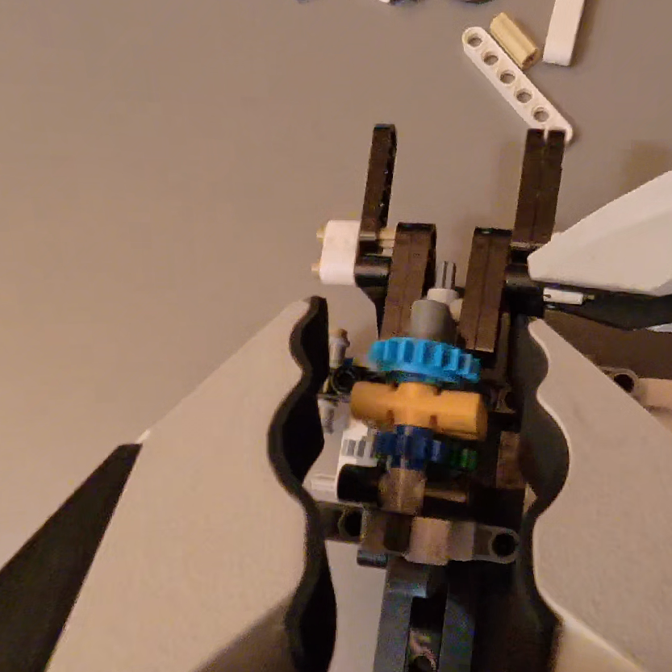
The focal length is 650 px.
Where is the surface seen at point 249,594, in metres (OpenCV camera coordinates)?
(-0.009, 0.029, 0.073)

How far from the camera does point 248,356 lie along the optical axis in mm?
119

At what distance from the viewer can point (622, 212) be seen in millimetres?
115

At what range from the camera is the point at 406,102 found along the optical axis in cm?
20.4

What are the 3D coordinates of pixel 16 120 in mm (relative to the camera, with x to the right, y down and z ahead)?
(-100, -69, 237)

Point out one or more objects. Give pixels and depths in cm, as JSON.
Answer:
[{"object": "partly built toy assembly", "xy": [419, 402], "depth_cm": 12.4}, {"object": "small pale pin", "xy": [569, 296], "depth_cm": 13.2}]

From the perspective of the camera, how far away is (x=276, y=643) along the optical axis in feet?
0.22

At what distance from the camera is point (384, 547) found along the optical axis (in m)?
0.13

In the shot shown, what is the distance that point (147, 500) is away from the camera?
0.290ft

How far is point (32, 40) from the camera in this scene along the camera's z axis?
0.796 ft

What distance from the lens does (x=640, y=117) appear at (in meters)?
0.18
